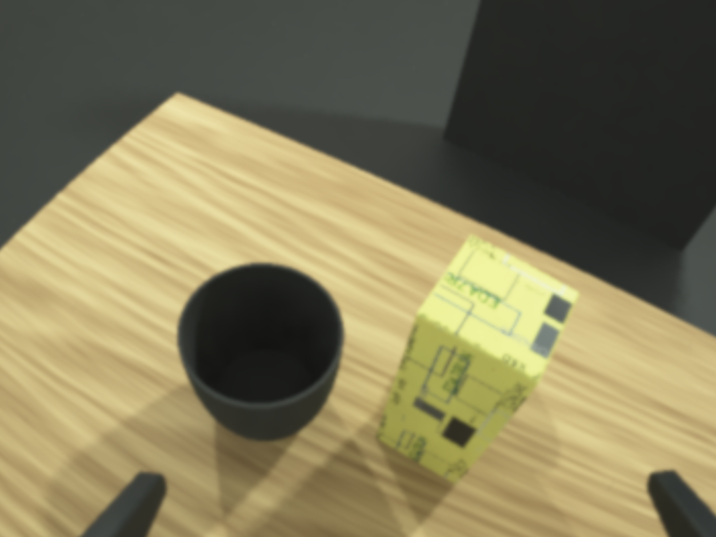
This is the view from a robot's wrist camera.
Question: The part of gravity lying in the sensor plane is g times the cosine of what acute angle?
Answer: about 52°

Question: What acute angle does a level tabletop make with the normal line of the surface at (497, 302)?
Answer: about 90°

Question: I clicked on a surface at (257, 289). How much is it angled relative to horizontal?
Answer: about 87°

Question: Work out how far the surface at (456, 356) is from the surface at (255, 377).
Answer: about 12.8 cm

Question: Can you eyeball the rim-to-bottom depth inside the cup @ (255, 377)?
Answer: about 5.9 cm

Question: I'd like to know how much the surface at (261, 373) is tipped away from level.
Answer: about 0°

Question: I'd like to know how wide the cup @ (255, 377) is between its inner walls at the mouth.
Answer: about 6.5 cm

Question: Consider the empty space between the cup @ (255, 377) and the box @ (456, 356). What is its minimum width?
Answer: about 2.3 cm

